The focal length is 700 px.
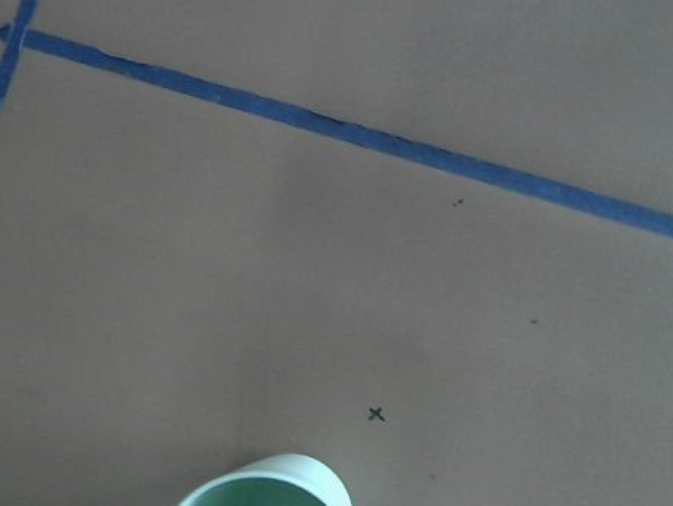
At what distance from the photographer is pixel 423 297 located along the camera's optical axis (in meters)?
0.332

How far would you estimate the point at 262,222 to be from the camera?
342 mm

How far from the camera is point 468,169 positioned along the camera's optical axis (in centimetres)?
33.4

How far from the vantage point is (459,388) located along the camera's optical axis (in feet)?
1.073

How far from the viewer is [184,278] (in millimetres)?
343

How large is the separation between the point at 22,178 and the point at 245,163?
0.116 metres

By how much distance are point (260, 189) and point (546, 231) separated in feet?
0.449

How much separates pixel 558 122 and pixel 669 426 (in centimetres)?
14.6

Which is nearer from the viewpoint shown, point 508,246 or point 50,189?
point 508,246

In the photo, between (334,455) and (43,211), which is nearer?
(334,455)

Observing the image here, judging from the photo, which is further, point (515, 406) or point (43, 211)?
point (43, 211)

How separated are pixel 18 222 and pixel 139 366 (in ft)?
0.318

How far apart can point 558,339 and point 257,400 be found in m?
0.143

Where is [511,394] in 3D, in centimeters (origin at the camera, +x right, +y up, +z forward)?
(8.0, -6.5, 32.5)

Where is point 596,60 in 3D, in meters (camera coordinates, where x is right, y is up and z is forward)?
(0.121, 0.090, 0.332)

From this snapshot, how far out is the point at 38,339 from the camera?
348 mm

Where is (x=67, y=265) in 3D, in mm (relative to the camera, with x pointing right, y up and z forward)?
(-135, -6, 349)

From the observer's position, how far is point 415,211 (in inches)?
13.19

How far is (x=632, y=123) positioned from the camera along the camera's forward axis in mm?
328

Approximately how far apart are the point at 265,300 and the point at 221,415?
0.195 ft

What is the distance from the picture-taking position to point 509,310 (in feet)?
1.074
